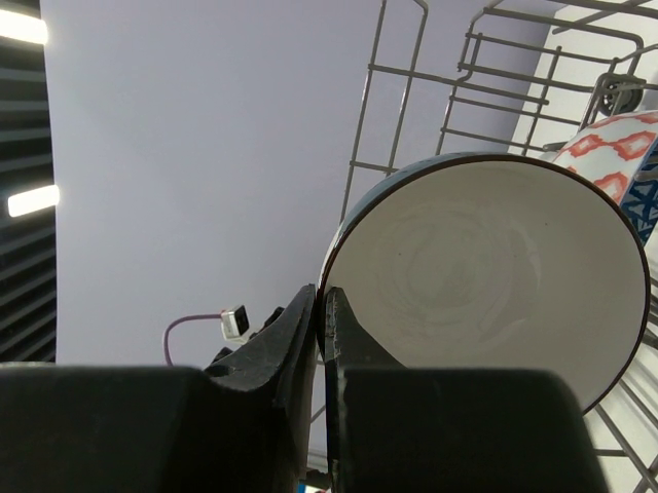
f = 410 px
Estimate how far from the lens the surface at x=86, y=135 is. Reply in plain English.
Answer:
The distance from the camera to the surface at x=86, y=135 is 0.814 metres.
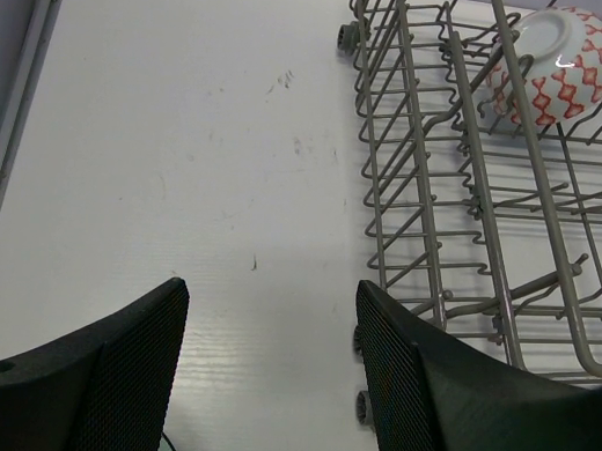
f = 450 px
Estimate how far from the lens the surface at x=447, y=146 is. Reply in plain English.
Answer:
The distance from the camera to the surface at x=447, y=146 is 0.489 metres.
